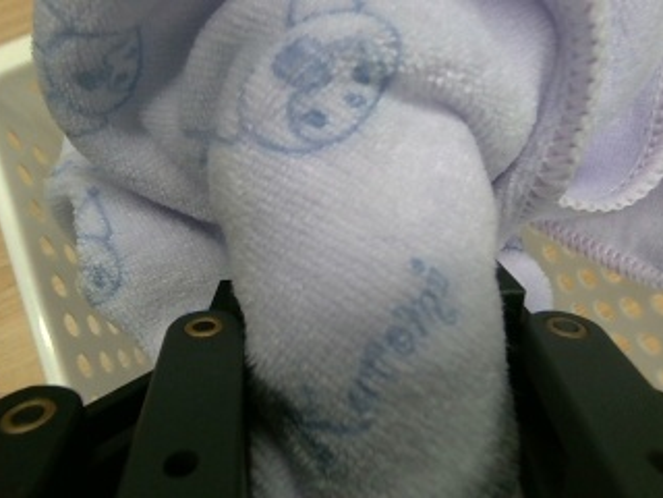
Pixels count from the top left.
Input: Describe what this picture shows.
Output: A black gripper holds a pale lavender fuzzy cloth printed with blue cartoon faces, above a light-coloured container with holes in it.
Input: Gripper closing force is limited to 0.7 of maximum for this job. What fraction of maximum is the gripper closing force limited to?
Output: The gripper closing force is limited to 0.7 of maximum.
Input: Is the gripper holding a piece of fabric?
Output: Yes, a piece of fabric is pinched between the gripper's jaws.
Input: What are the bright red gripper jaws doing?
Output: The gripper jaws are black, not bright red, and they have soft material between them.
Input: How far would I have to move to get from the point located at 359,258 to the spot at 270,432 in a straight line?
Output: 1.3 inches
Input: Compare the depth of the spot at 574,303 and the perforated basket located at 7,187. Which is farther?
Output: the spot at 574,303
